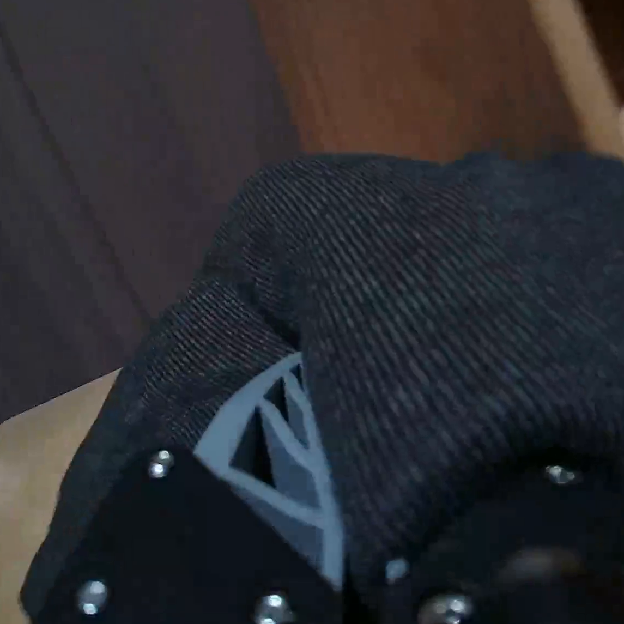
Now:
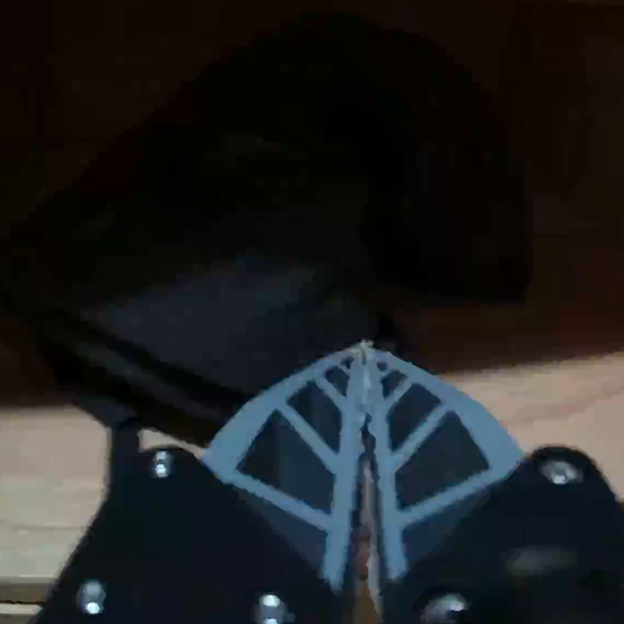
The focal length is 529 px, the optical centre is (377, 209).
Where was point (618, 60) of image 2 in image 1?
out of view
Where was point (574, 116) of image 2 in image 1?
out of view
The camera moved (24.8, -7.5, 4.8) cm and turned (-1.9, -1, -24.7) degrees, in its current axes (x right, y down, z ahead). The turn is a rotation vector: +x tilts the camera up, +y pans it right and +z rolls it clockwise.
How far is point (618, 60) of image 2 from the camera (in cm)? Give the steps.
Match in image 1: out of view, so can't triangulate
Estimated depth ≈ 32.4 cm
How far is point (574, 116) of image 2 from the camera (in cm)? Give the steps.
Match in image 1: out of view, so can't triangulate
Estimated depth ≈ 37.3 cm
